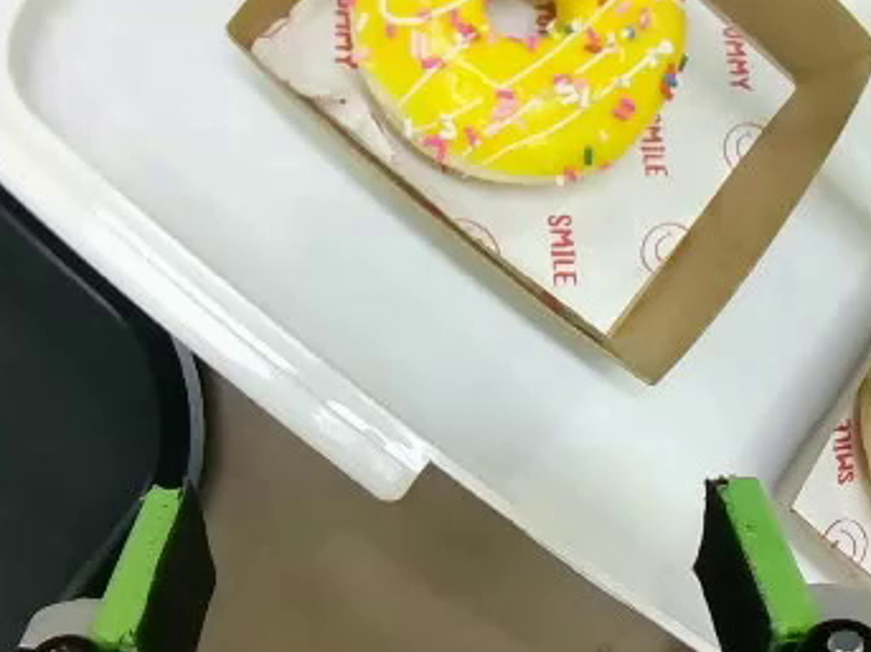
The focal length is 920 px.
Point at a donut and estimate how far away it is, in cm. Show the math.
Position in the image: (544, 105)
Opposite edges: (351, 17), (684, 17)
Size in the image = 684 - 351 = 333 px
Actual size: about 8.9 cm
Depth = focal length * actual size / size in the image = 920 * 8.9 / 333 = 24.6 cm
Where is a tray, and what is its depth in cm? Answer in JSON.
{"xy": [97, 82], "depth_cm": 23.5}
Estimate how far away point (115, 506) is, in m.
0.23
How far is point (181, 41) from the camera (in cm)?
24.4
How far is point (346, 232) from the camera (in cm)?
24.8
